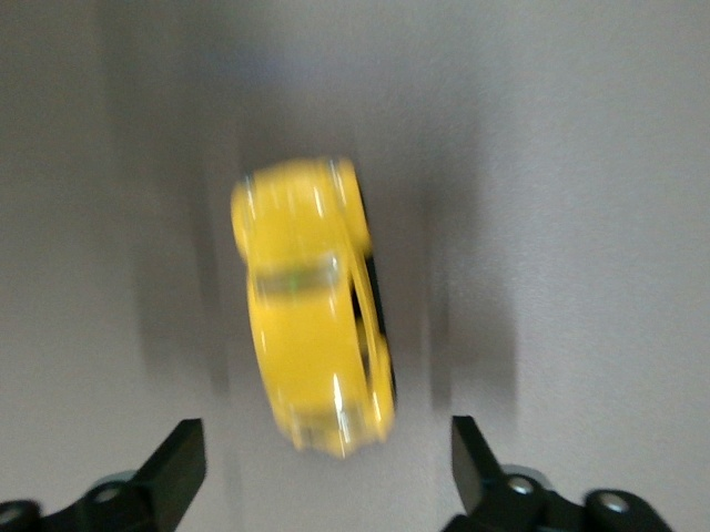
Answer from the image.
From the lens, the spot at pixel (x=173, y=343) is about 7.0 inches away.
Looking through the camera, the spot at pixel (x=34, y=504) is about 3.9 inches away.
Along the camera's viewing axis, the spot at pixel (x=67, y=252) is 6.9 inches out.
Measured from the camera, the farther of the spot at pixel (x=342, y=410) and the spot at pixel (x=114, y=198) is the spot at pixel (x=114, y=198).
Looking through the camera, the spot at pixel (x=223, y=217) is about 6.6 inches away.
